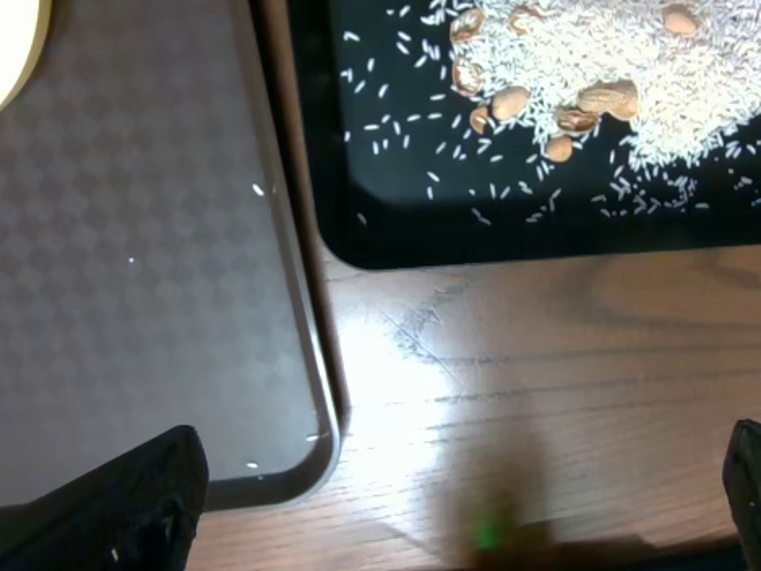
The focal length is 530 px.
Query: Give the lateral move that would center the gripper on the black tray near (414, 231). I need it in inches.
Result: 0.9 in to the left
Query: How far past the fingertips, in the pointing direction, is the black tray near (414, 231), in inches?
Result: 7.4 in
